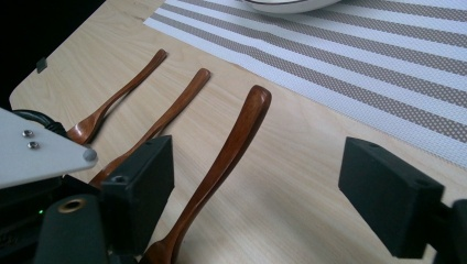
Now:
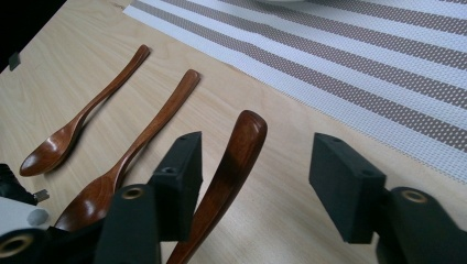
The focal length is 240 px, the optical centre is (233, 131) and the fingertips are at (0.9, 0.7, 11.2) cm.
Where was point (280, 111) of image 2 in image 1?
[277, 100]
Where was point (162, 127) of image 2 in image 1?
[176, 115]
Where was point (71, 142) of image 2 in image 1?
[93, 130]
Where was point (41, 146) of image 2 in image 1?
[68, 133]
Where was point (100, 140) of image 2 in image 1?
[120, 128]
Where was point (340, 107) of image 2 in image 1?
[336, 99]
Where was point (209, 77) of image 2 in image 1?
[218, 75]
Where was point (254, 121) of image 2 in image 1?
[262, 92]
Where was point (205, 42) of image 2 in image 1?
[215, 47]
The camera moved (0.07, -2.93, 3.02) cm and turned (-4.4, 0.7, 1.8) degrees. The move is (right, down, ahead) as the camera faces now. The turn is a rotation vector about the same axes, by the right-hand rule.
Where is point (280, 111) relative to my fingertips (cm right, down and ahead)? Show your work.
Match in image 1: (277, 100)
Lens distortion: small
Without the rotation = (277, 100) rotated by (4.4, -0.7, -1.8) degrees = (273, 80)
Parallax in y = 80 - 111 = -31 px
Pixels from centre = 80 - 131 = -51 px
Depth = (focal length × move down - pixels from centre × move ahead) / parallax = (240 × (-2.93) - (-51) × 3.02) / (-31) = (-703.2 - (-154.02)) / (-31) = -549.18 / (-31) = 17.7 cm
Right of the camera = (x - centre x) × depth / focal length = (280 - 233) × 17.7 / 240 = 3.5 cm
Down from the camera = (y - centre y) × depth / focal length = (111 - 131) × 17.7 / 240 = -1.5 cm
Offset = (right, down, depth) - fingertips = (3.5, -1.5, 17.7) - (0.9, 0.7, 11.2) = (2.6, -2.2, 6.5) cm
Is that point where the fingertips would close? no
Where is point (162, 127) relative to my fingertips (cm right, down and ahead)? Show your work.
Match in image 1: (176, 115)
Lens distortion: small
Without the rotation = (176, 115) rotated by (4.4, -0.7, -1.8) degrees = (172, 98)
Parallax in y = 98 - 127 = -29 px
Pixels from centre = 98 - 131 = -33 px
Depth = (focal length × move down - pixels from centre × move ahead) / parallax = (240 × (-2.93) - (-33) × 3.02) / (-29) = (-703.2 - (-99.66)) / (-29) = -603.54 / (-29) = 20.8 cm
Right of the camera = (x - centre x) × depth / focal length = (162 - 233) × 20.8 / 240 = -6.2 cm
Down from the camera = (y - centre y) × depth / focal length = (127 - 131) × 20.8 / 240 = -0.3 cm
Offset = (right, down, depth) - fingertips = (-6.2, -0.3, 20.8) - (0.9, 0.7, 11.2) = (-7.1, -1.0, 9.6) cm
Is that point where the fingertips would close? no
